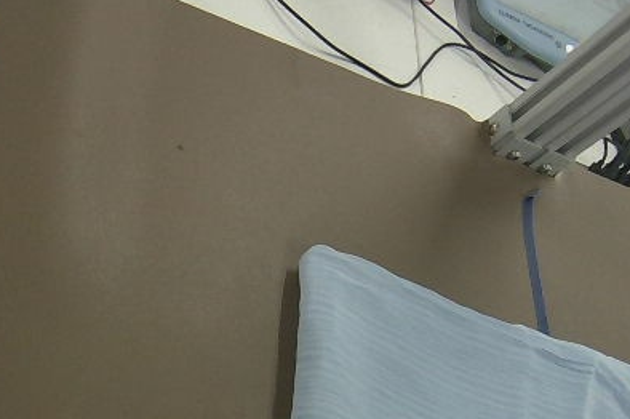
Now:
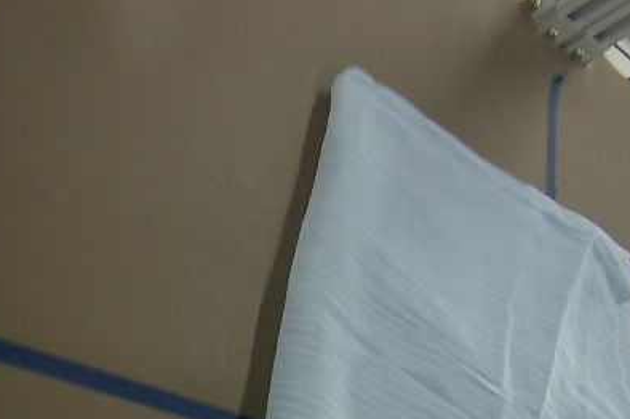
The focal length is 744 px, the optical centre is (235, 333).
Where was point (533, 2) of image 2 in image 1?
[489, 126]
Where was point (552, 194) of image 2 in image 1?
[543, 325]
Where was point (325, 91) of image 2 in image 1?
[291, 275]
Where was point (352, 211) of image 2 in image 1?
[338, 403]
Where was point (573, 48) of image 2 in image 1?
[538, 164]
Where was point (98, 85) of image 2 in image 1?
[57, 342]
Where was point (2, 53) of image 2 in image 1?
out of view
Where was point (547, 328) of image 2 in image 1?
out of view
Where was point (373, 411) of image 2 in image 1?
out of view
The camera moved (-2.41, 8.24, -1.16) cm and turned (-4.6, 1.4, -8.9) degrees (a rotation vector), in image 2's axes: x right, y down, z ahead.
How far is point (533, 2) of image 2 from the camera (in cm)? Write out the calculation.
Match in image 1: (489, 126)
Lens distortion: small
Without the rotation = (489, 126) rotated by (4.6, -1.4, 8.9) degrees = (509, 104)
Shift in y = 104 - 2 = 102 px
Pixels from centre = 104 - 333 = -229 px
Depth = (focal length * move down - pixels from centre * move ahead) / shift = (744 * 8.24 - (-229) * (-1.16)) / 102 = (6130.56 - 265.64) / 102 = 5864.92 / 102 = 57.5 cm
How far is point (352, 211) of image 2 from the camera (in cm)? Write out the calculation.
Match in image 1: (338, 403)
Lens distortion: small
Without the rotation = (338, 403) rotated by (4.6, -1.4, 8.9) degrees = (312, 357)
Shift in y = 357 - 211 = 146 px
Pixels from centre = 357 - 333 = 24 px
Depth = (focal length * move down - pixels from centre * move ahead) / shift = (744 * 8.24 - 24 * (-1.16)) / 146 = (6130.56 - (-27.84)) / 146 = 6158.4 / 146 = 42.2 cm
